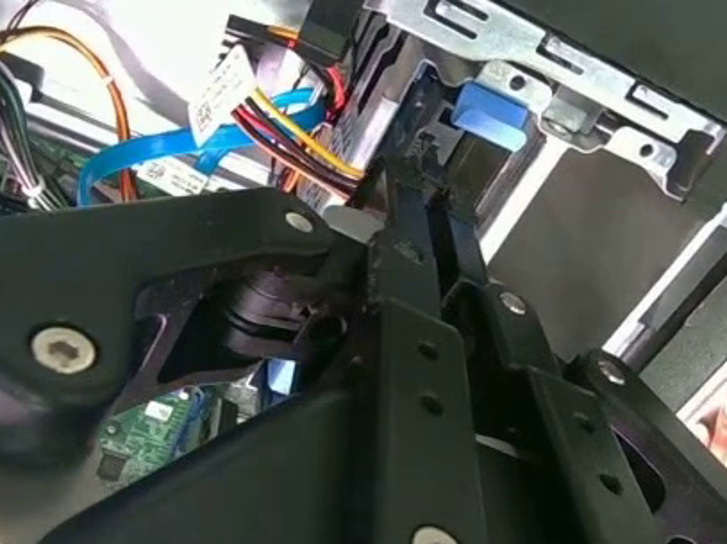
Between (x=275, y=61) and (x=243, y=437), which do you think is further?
(x=275, y=61)

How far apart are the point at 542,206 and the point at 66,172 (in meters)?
0.185

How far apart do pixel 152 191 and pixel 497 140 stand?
177 millimetres

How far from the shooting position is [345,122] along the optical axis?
0.212 meters

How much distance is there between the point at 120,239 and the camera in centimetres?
8.7

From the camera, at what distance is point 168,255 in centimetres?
8.9

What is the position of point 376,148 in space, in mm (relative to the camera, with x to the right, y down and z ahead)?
(3, -30, 172)

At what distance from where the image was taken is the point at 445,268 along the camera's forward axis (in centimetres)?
13.8

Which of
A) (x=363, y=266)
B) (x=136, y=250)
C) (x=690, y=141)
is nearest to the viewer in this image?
(x=136, y=250)

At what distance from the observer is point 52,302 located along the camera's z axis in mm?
73

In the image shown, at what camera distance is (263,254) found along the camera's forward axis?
0.101 metres

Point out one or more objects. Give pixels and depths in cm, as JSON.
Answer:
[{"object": "blue caddy", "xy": [486, 116], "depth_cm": 15.2}]

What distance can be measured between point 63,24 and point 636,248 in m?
0.242

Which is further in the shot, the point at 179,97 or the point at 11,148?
the point at 179,97

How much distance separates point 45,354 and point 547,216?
0.240 metres

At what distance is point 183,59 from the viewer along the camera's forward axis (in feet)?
0.994

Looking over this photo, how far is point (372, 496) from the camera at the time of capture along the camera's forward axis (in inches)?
2.64

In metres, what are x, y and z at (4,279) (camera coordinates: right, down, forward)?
(-0.037, 0.001, 0.073)
